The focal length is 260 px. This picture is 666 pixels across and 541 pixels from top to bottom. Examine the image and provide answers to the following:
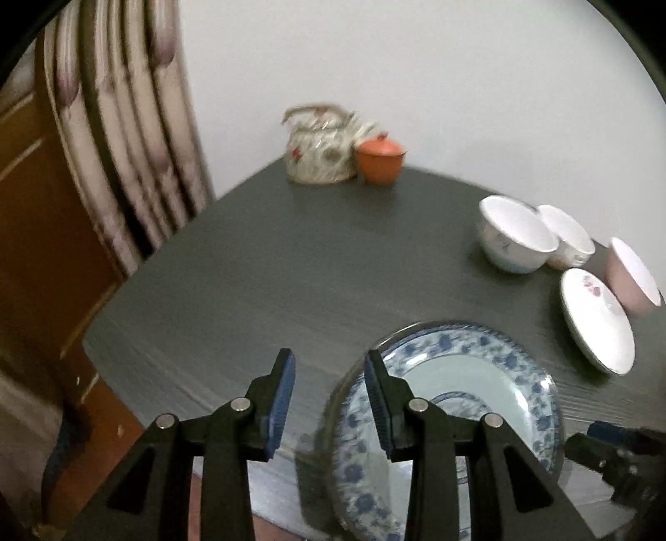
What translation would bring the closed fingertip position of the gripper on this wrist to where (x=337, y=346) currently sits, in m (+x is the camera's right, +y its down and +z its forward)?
(0.007, 0.016, 0.085)

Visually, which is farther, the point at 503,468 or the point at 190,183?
the point at 190,183

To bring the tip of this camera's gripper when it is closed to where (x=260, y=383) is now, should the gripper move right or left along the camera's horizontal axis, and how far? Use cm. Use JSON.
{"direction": "left", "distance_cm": 2.6}

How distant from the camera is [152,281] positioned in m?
0.27

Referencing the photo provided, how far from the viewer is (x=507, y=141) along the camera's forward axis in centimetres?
33.6

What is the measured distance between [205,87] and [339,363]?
767 millimetres

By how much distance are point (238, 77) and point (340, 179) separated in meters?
0.42

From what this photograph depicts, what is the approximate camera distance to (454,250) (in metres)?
0.29

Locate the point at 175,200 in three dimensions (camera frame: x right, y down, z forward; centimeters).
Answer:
(-49.1, -27.4, 67.4)

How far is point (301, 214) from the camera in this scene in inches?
13.72

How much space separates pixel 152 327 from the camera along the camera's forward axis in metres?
0.23

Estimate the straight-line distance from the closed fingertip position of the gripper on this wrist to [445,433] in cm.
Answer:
7.8

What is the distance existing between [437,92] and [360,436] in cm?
52.3

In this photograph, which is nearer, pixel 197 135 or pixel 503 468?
pixel 503 468

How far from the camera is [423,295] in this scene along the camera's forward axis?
249mm

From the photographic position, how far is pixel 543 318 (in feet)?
0.72

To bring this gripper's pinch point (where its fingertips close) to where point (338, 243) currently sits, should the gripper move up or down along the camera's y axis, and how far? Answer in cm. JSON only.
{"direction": "up", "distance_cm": 8.6}

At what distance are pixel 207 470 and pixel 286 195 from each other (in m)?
0.39

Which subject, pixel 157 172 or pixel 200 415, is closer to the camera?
pixel 200 415

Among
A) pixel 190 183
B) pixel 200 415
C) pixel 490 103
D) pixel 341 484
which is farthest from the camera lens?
pixel 190 183

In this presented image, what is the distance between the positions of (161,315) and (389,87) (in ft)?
1.72

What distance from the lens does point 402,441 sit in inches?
2.56

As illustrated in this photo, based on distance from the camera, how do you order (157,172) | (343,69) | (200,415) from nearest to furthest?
(200,415) < (343,69) < (157,172)

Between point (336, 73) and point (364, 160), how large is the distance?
0.761 ft

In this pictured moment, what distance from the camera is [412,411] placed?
0.237 feet

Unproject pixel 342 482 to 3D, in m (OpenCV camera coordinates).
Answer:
(0.008, 0.125, 0.128)

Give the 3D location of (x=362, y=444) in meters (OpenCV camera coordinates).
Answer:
(0.022, 0.107, 0.149)
